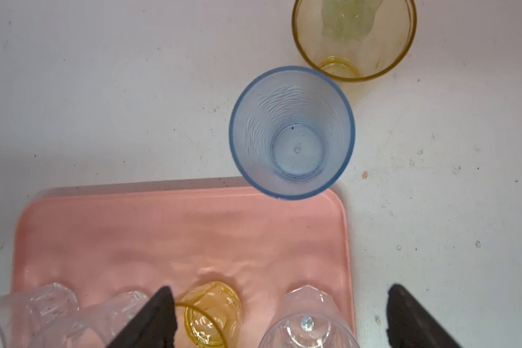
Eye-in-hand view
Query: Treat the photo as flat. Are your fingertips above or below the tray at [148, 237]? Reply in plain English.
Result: The fingertips appear below the tray at [148, 237] in the photo.
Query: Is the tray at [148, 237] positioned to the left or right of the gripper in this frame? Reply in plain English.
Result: Measured against the claw, the tray at [148, 237] lies left.
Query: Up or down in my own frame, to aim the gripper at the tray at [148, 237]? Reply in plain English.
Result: In the gripper's frame, the vertical direction toward the tray at [148, 237] is down.
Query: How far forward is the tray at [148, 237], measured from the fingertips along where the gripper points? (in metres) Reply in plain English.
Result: For the fingertips to be even with the tray at [148, 237], the arm must advance 0.187 m.
